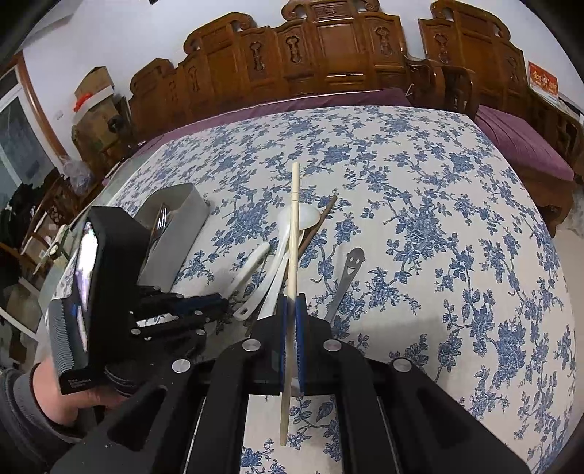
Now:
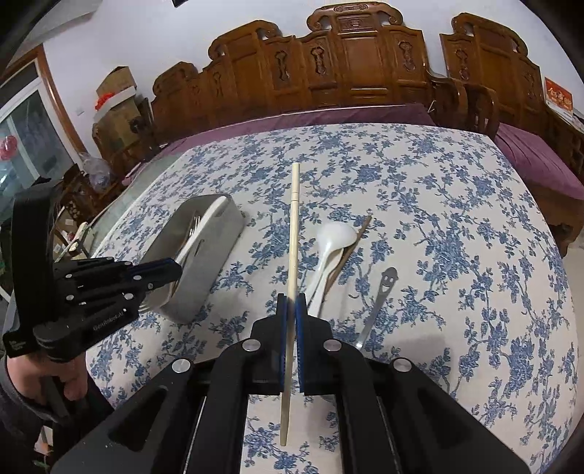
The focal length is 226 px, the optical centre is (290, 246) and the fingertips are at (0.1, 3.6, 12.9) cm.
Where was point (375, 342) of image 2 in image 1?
[340, 329]
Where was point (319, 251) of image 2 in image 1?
[280, 234]
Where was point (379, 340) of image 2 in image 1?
[344, 327]
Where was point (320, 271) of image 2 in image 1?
[280, 255]
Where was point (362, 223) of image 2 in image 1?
[327, 203]
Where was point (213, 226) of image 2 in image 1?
[174, 216]
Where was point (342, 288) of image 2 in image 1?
[304, 271]
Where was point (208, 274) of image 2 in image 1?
[173, 265]
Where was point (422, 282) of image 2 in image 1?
[393, 262]
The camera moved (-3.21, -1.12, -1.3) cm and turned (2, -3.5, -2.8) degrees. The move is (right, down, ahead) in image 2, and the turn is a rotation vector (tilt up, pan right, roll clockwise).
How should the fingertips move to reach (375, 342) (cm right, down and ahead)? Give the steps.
Match in image 1: (340, 329)
Lens distortion: too large to triangulate
Depth ≈ 20.0 cm
Right of the camera ≈ 8.5 cm
Down from the camera ≈ 9.7 cm
Offset = (right, down, depth) - fingertips = (8.5, 9.7, 20.0) - (0.1, 3.6, 12.9) = (8.4, 6.1, 7.1) cm
If I closed now, would that point be between the fingertips? no
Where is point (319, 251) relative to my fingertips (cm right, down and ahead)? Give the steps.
Match in image 1: (280, 234)
Lens distortion: small
Without the rotation = (280, 234) rotated by (-2, 3.5, 2.8) degrees = (294, 242)
Parallax in x = 294 - 319 = -25 px
Pixels from centre = 294 - 290 = 4 px
Depth = (focal length · move right - pixels from centre · move ahead) / parallax = (226 · (-3.21) - 4 · (-1.3)) / (-25) = (-725.46 - (-5.2)) / (-25) = -720.26 / (-25) = 28.8 cm
Right of the camera = (x - centre x) · depth / focal length = (319 - 290) · 28.8 / 226 = 3.7 cm
Down from the camera = (y - centre y) · depth / focal length = (251 - 246) · 28.8 / 226 = 0.6 cm
Offset = (right, down, depth) - fingertips = (3.7, 0.6, 28.8) - (0.1, 3.6, 12.9) = (3.6, -3.0, 15.9) cm
If I closed now, would that point be between the fingertips? no
